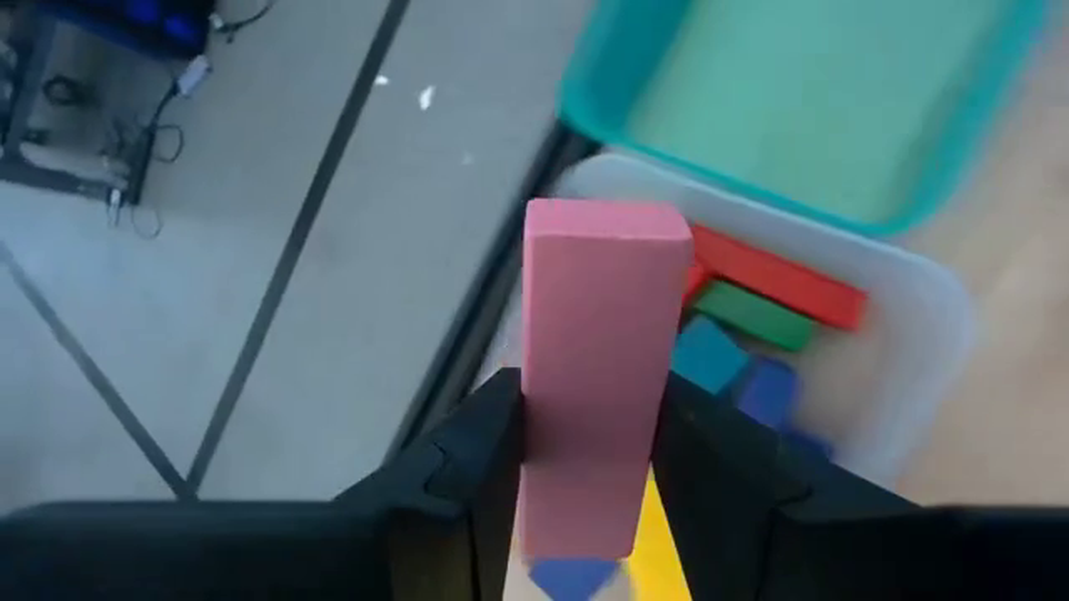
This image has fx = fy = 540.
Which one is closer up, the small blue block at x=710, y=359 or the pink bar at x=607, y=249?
The pink bar

